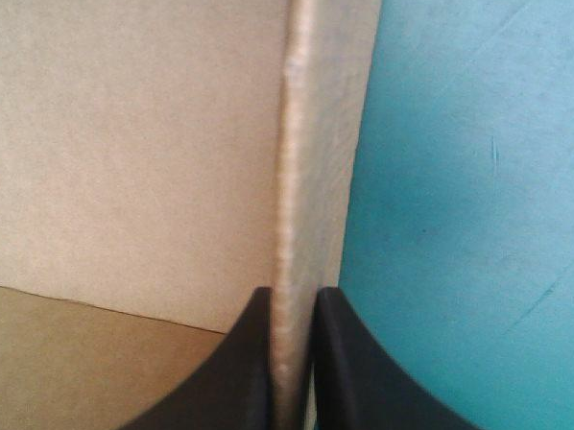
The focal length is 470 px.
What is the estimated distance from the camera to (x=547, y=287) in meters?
0.170

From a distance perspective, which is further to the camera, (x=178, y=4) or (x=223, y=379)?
(x=178, y=4)

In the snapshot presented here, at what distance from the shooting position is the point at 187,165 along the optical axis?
7.19 inches

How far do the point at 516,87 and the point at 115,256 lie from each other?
16.5 cm

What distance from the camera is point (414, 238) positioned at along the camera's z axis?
17.7cm

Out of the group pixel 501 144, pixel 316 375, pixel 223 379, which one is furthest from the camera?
pixel 501 144

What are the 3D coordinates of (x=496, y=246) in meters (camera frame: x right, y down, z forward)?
(0.075, 0.011, 0.170)

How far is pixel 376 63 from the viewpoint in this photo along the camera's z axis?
0.535 feet

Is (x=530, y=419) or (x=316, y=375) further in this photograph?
(x=530, y=419)

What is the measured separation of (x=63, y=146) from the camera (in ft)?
0.629

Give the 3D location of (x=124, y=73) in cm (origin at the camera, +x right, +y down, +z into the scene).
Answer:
(-6.1, -5.3, 17.8)

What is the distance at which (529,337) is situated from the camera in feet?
0.579

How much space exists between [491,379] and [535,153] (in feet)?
0.287

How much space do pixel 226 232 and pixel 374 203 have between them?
59mm

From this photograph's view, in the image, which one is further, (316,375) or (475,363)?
(475,363)

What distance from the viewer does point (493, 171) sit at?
0.538ft

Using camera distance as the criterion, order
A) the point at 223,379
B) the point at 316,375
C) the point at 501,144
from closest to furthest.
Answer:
the point at 223,379 < the point at 316,375 < the point at 501,144

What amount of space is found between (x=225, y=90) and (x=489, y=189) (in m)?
0.100

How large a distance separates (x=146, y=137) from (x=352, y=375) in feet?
0.440

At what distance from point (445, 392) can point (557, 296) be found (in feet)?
0.185

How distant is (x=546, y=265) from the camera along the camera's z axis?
0.552 ft

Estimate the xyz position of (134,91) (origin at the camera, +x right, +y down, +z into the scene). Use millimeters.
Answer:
(-57, -47, 179)

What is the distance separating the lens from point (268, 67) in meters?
0.166
